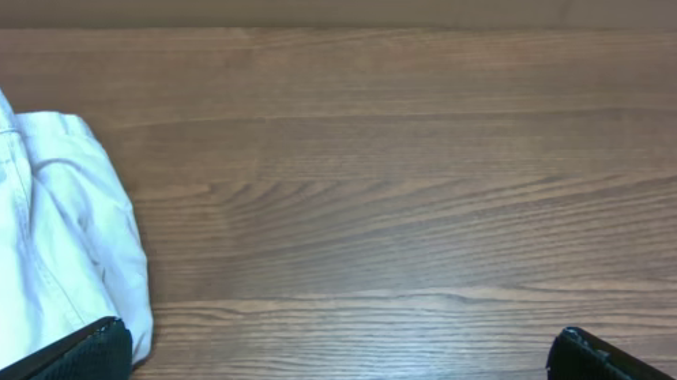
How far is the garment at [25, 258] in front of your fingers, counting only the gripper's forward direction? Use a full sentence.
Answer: Projected onto the approach axis, the distance from the fingertips to the garment at [25, 258] comes to 0.185 m.
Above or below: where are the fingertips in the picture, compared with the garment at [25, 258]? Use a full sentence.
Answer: In the picture, the fingertips are below the garment at [25, 258].
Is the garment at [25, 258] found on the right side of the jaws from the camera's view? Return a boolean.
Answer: false
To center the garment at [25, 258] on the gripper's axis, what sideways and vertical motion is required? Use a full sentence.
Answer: In the gripper's own frame, pointing the fingers straight at the garment at [25, 258] calls for a shift of 0.225 m to the left and 0.110 m down.
